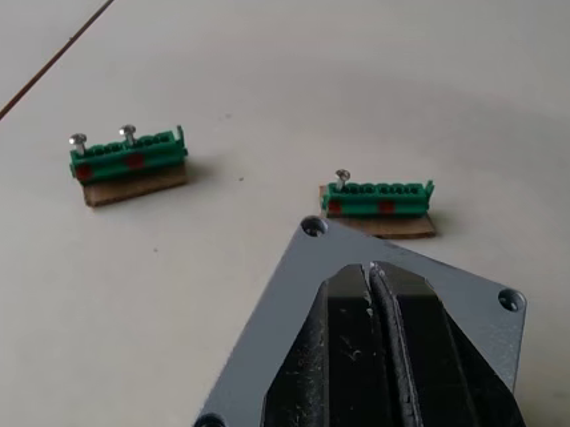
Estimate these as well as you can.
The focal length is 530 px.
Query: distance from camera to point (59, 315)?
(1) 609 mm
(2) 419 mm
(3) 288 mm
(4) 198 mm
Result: (4)
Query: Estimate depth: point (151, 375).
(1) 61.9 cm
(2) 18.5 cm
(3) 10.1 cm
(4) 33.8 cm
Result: (2)
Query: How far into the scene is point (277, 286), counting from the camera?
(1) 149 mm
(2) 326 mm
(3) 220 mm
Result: (1)
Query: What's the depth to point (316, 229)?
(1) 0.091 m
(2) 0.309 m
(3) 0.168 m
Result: (3)
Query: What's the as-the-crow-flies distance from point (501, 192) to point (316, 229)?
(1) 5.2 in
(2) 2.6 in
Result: (1)
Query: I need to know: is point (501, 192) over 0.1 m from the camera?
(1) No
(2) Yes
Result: (2)
